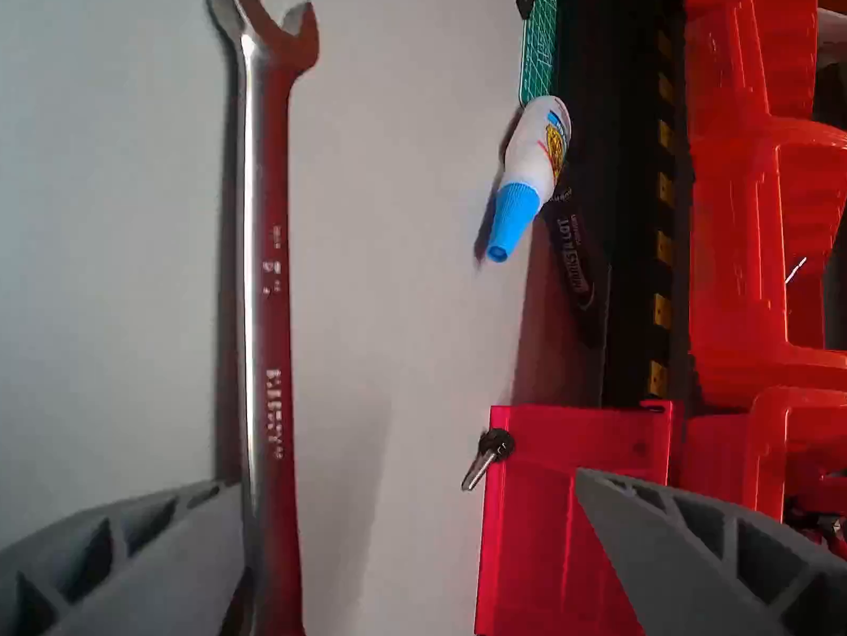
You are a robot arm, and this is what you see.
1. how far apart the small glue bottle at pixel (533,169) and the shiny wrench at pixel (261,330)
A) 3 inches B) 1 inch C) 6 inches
C)
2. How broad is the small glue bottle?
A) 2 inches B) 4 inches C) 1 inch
C)
